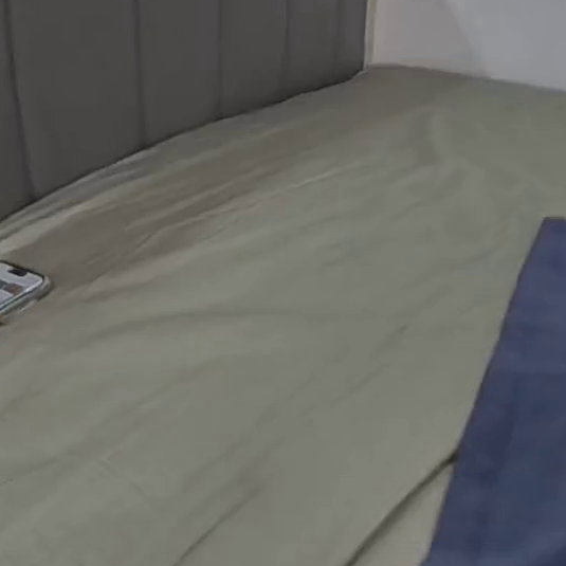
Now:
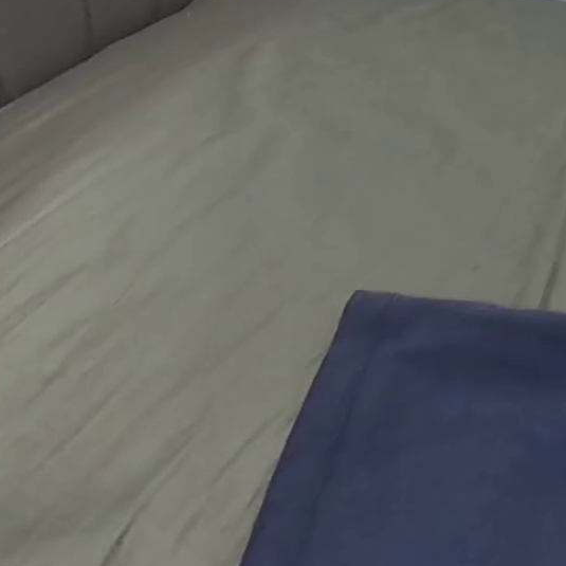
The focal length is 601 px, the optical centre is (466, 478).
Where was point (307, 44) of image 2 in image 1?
[466, 120]
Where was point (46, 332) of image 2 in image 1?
[325, 241]
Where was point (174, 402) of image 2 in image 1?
[426, 282]
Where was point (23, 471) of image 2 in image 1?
[324, 297]
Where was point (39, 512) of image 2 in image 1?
[340, 314]
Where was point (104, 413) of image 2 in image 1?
[379, 280]
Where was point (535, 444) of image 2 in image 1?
out of view
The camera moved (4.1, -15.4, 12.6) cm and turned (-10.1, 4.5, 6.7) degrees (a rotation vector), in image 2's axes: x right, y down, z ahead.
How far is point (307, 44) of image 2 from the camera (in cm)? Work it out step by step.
Match in image 1: (466, 120)
Lens distortion: too large to triangulate
Depth by eye ≈ 46.8 cm
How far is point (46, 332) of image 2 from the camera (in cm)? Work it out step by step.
Match in image 1: (325, 241)
Lens distortion: too large to triangulate
Depth by eye ≈ 23.0 cm
